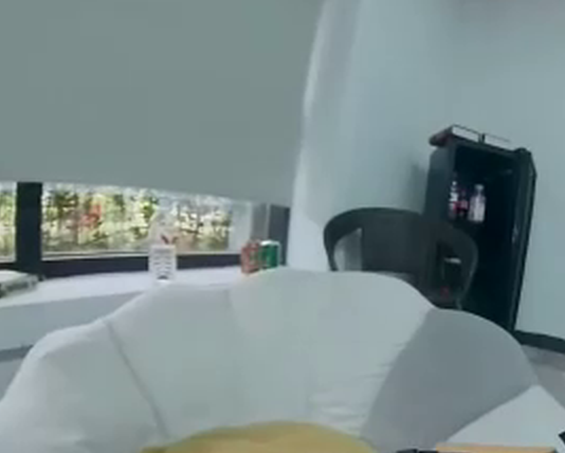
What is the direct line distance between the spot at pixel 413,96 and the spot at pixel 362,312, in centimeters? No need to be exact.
142 cm
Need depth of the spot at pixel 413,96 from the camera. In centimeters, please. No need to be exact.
161 cm
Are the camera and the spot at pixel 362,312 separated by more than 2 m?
no
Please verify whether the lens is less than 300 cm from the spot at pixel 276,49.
yes
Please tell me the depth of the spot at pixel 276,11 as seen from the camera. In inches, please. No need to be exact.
51 in
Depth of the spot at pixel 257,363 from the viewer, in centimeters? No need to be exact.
63 cm
